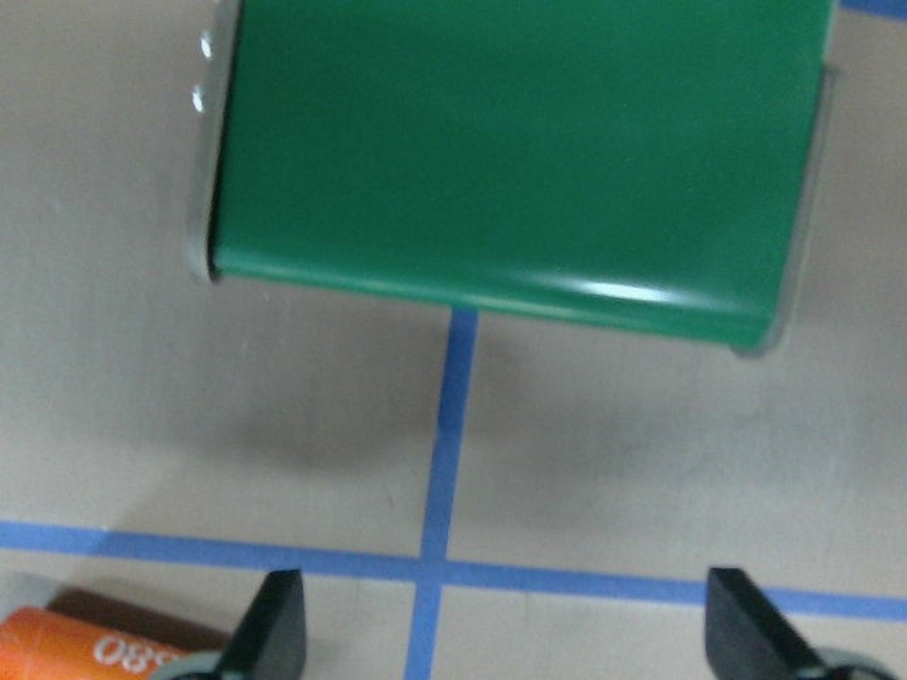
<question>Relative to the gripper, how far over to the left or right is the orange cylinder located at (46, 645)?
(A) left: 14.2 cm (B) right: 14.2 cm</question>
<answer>A</answer>
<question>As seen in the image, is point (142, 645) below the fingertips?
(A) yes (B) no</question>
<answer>A</answer>
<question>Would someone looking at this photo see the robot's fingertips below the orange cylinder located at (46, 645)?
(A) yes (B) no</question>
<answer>B</answer>
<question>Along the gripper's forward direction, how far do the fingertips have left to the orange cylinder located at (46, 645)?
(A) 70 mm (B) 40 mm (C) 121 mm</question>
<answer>B</answer>
